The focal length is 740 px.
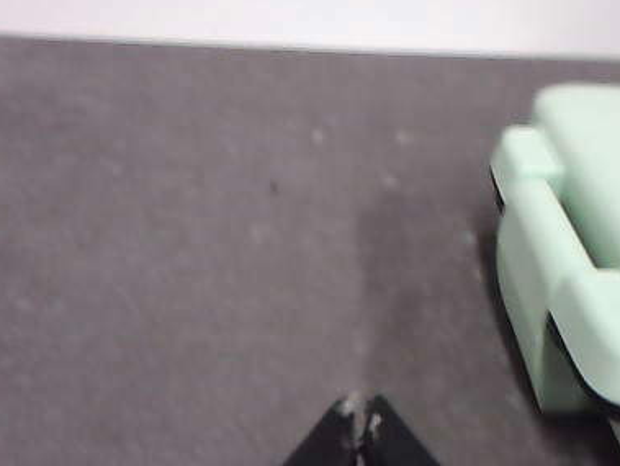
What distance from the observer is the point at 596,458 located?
290mm

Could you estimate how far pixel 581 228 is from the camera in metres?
0.305

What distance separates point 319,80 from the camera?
0.644 m

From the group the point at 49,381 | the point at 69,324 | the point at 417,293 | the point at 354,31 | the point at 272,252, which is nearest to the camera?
the point at 49,381

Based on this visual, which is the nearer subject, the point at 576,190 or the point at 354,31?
the point at 576,190

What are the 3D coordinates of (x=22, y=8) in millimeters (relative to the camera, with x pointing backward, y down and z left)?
(-700, -203, 260)

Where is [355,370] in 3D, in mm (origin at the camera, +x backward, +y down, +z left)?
(-333, 62, -21)

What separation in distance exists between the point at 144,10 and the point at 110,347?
0.441m

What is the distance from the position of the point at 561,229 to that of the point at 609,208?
0.066ft

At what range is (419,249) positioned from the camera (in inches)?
16.50

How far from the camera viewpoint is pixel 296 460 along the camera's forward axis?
97mm

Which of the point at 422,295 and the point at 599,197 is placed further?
the point at 422,295

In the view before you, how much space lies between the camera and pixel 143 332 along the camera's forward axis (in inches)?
13.94

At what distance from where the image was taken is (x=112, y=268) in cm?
39.9

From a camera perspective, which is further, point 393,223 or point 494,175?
point 393,223

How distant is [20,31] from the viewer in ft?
2.332

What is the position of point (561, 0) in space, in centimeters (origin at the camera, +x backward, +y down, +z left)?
(-68.8, -21.8, -23.6)

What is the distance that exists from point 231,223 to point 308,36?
32.7 centimetres

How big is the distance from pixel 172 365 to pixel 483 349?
0.471 feet

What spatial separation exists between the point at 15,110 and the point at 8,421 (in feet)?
1.079

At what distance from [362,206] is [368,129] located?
0.389ft

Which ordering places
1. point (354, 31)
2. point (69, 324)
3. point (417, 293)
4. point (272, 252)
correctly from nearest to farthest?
point (69, 324) < point (417, 293) < point (272, 252) < point (354, 31)

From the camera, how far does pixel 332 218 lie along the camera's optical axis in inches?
17.57
